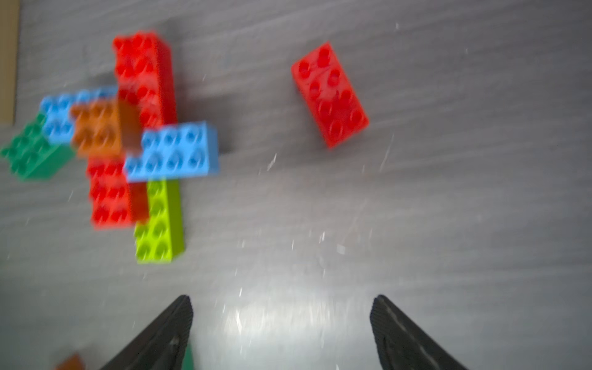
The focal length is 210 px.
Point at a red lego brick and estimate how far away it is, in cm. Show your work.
Pixel: (319, 76)
Edge pixels: (308, 54), (350, 136)
Span in pixels = sqrt((350 - 308)^2 + (136 - 54)^2) = 92 px
Actual span ≈ 6.2 cm
Depth = focal length * actual span / span in pixels = 210 * 6.2 / 92 = 14.2 cm
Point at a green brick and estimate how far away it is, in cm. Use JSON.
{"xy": [159, 234], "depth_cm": 16.8}
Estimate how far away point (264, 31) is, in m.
0.171
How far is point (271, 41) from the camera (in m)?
0.170
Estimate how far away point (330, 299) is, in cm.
17.2
